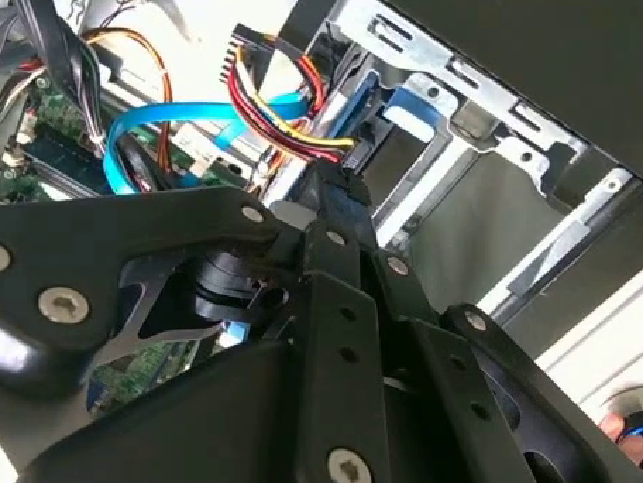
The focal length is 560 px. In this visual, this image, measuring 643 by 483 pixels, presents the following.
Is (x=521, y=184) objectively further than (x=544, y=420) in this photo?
Yes

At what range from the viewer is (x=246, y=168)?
0.351 m

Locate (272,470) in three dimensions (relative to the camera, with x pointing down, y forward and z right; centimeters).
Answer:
(2.7, 6.6, -0.6)

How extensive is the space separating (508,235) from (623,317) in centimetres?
19.9

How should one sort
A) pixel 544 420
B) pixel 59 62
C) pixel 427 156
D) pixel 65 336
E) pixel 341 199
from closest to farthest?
pixel 65 336 → pixel 544 420 → pixel 341 199 → pixel 427 156 → pixel 59 62

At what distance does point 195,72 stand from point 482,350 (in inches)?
10.69

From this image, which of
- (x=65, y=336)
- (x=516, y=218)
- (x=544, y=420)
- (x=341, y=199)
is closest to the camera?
(x=65, y=336)

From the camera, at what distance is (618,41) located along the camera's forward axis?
14.2 centimetres

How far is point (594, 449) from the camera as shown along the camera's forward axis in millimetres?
96

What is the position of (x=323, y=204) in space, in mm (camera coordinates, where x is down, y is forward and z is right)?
(-10, 146, 0)

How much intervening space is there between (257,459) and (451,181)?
0.298 meters

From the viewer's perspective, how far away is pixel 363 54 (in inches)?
8.84

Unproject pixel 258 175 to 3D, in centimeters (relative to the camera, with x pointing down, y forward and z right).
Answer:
(-3.2, 27.5, -3.1)

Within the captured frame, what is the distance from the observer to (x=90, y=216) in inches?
3.40

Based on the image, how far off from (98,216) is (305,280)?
0.119 feet

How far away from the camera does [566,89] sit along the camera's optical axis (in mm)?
149

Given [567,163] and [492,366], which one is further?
[567,163]

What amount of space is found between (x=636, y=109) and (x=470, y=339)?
0.085 metres

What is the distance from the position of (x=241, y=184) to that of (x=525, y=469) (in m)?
0.291

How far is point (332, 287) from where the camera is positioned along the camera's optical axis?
3.79 inches

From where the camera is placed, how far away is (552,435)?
10.1 cm

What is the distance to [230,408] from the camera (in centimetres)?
7.2
